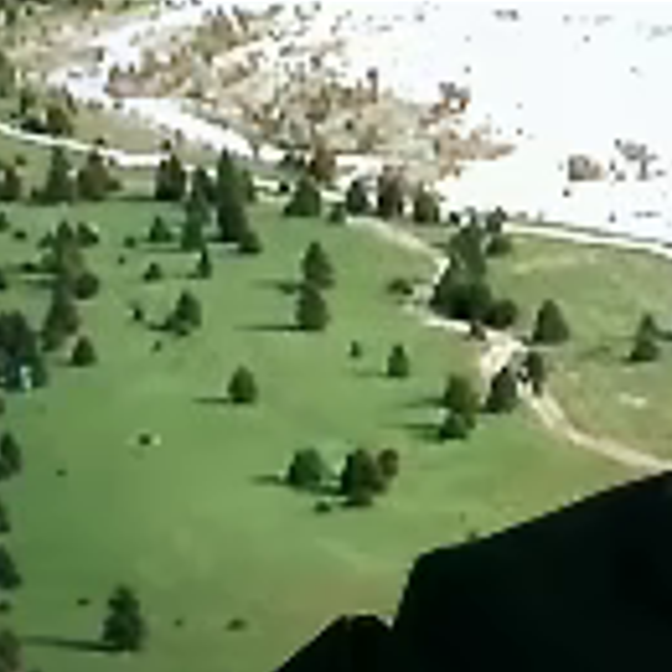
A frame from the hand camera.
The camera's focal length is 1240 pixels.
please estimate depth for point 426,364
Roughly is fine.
32 centimeters

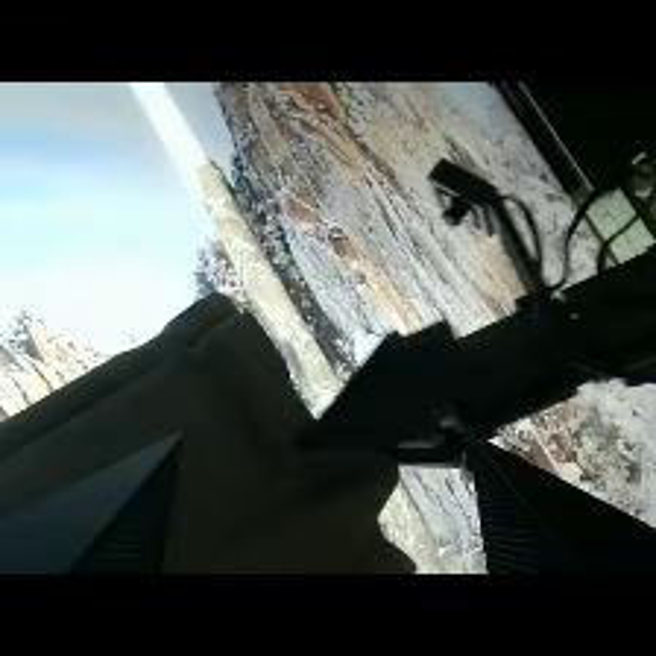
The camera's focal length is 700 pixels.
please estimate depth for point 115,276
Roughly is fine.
41 centimeters

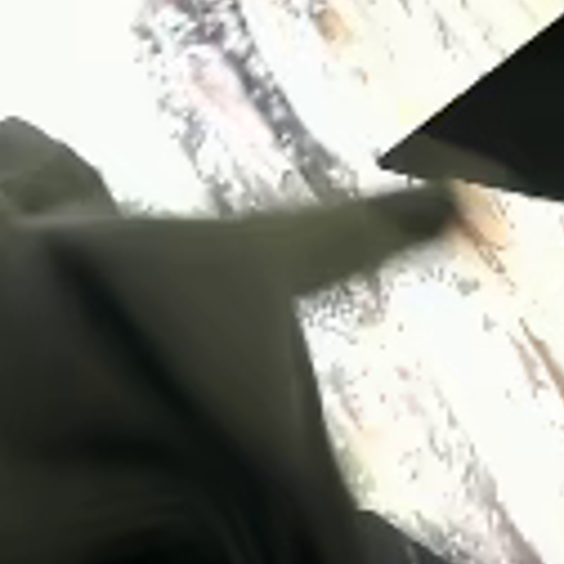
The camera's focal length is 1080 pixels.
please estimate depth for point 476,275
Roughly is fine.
48 centimeters

